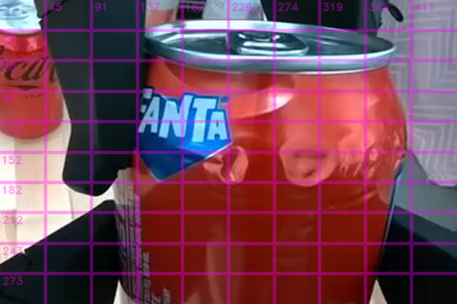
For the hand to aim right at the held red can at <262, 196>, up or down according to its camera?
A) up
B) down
A) up
